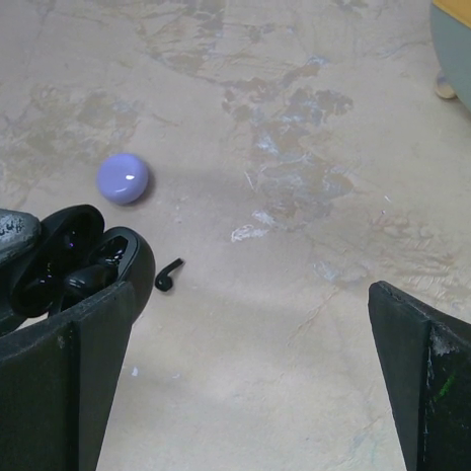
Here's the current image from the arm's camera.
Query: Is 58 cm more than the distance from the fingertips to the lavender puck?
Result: Yes.
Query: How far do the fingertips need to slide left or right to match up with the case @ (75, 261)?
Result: 6.7 cm left to line up with the case.
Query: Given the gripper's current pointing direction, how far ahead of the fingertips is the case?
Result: 1.0 cm forward.
